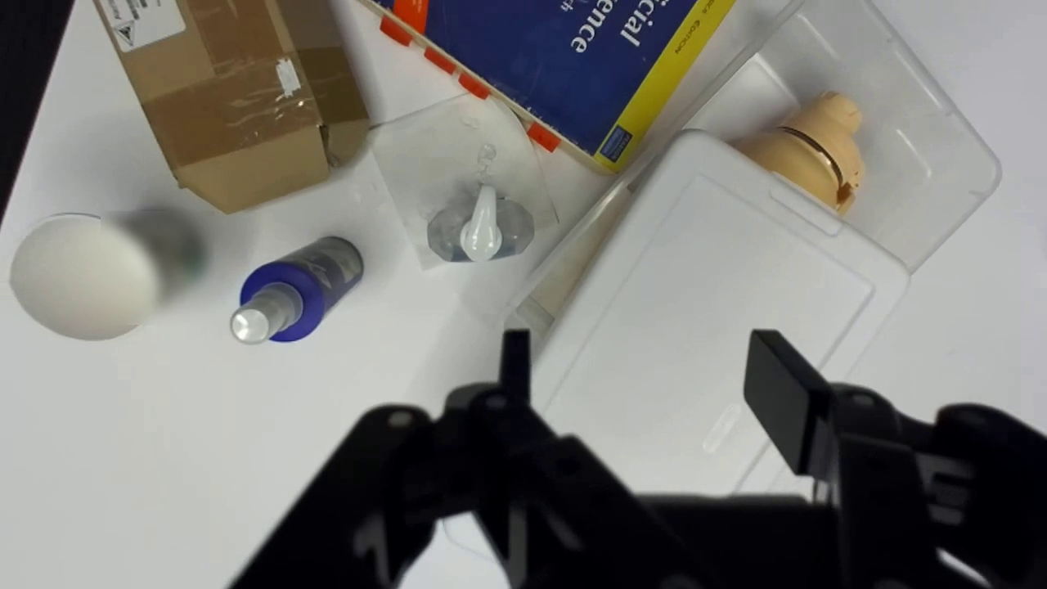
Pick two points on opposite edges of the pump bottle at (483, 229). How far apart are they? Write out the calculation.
True size ≈ 7.0 cm
Edge pixels: (441, 258), (520, 206)
Apparent size = sqrt((520 - 441)^2 + (258 - 206)^2) = 95 px
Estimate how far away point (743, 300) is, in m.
0.418
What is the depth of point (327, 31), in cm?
43.8
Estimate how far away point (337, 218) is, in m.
0.501
